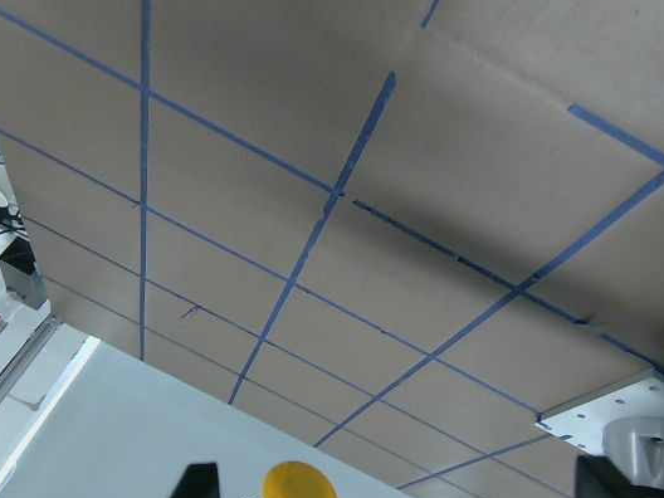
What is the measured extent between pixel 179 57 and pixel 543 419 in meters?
0.705

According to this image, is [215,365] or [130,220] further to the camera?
[215,365]

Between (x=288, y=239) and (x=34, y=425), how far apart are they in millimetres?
2042

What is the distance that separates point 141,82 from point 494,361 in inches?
22.63

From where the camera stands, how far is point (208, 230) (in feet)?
2.746

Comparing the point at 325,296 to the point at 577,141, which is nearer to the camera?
the point at 577,141

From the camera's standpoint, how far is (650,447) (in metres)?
0.737

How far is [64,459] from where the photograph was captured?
230.1 cm

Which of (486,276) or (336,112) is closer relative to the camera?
(336,112)

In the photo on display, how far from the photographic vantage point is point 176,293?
104.9cm

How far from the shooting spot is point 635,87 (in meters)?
0.433

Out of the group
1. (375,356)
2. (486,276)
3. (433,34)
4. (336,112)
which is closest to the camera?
(433,34)

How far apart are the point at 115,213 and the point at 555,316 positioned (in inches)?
25.47

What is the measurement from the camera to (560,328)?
69.5 cm

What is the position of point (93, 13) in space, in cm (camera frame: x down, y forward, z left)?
(-23.5, 59.5, 23.7)

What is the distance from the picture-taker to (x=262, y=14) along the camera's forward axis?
1.696ft

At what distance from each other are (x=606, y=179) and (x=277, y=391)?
896 millimetres

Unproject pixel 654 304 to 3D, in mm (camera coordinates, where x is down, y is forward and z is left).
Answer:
(59, 601, -338)

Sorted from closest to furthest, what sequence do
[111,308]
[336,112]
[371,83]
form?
[371,83], [336,112], [111,308]

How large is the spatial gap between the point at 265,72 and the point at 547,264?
35.1cm

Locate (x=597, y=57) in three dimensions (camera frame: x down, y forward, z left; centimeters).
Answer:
(-14.1, 42.7, -19.6)

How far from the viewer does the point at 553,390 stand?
0.810 meters

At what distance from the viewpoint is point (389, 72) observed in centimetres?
51.0
